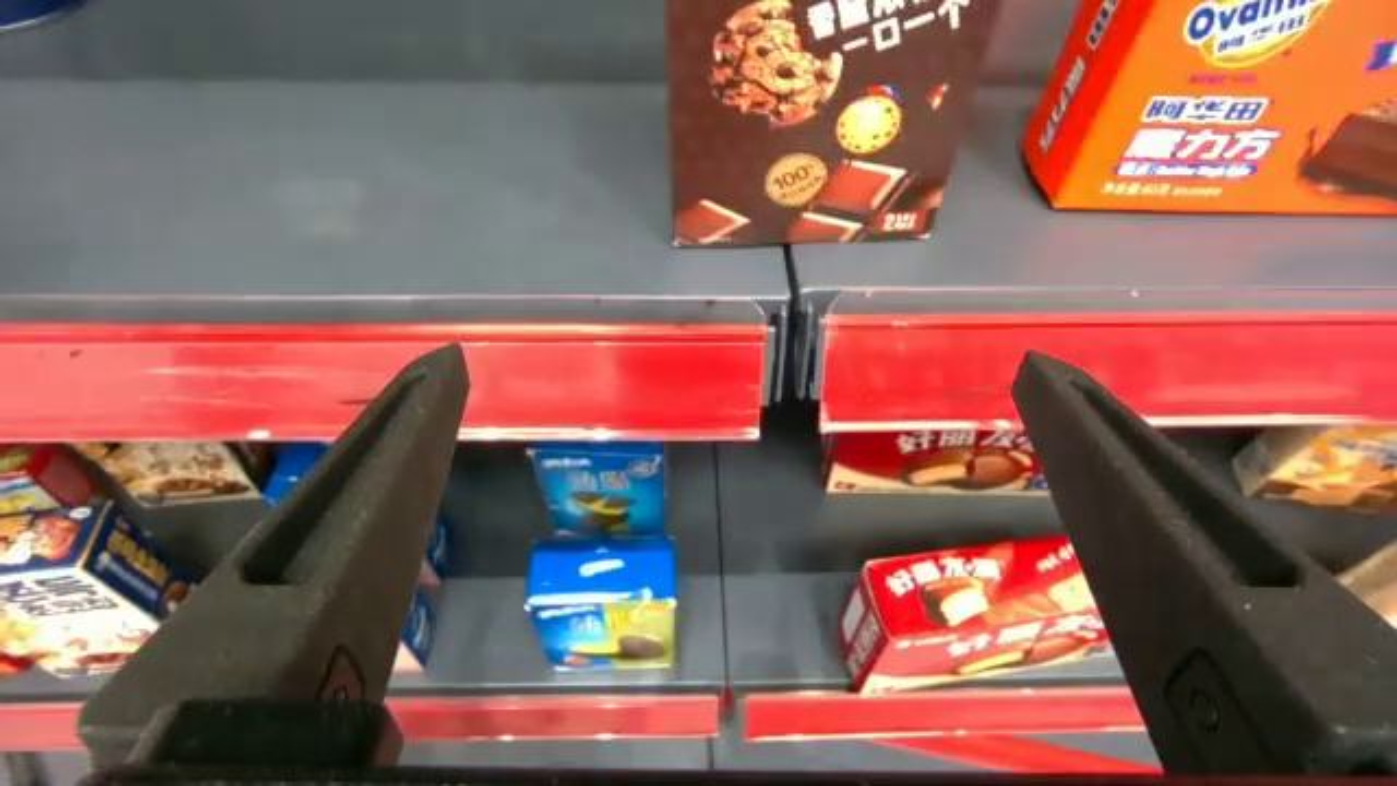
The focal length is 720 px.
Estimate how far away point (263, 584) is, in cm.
7.7
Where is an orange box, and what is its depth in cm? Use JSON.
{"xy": [1223, 99], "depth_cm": 21.3}
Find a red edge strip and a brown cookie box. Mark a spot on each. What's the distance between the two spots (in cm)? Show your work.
Red edge strip: pixel (263, 383), depth ≈ 22.5 cm
Brown cookie box: pixel (819, 110), depth ≈ 20.0 cm
Offset in the image plane ≈ 18.8 cm
Depth offset = 22.5 − 20.0 = 2.5 cm
Distance = √(offset in the image plane² + depth offset²) = √(18.8² + 2.5²) = 19.0 cm
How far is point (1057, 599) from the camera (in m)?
0.442
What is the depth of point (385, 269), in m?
0.233
